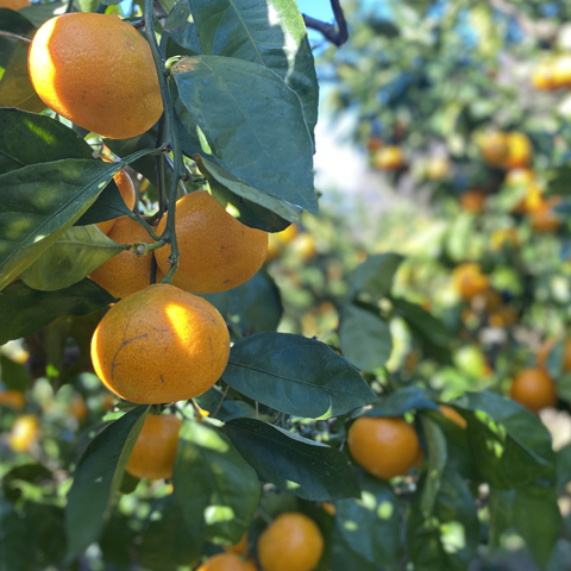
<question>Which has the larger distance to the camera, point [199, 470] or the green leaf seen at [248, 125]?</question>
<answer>point [199, 470]</answer>
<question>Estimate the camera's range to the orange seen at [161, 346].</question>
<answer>around 37.9 cm</answer>
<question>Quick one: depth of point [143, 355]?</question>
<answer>around 37.8 cm</answer>
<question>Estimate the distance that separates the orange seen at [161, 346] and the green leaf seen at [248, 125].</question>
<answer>around 10.8 cm</answer>
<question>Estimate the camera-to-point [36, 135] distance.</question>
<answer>around 40.0 cm</answer>
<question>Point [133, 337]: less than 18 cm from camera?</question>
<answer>no</answer>
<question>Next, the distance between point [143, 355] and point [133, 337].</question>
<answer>around 0.9 cm</answer>
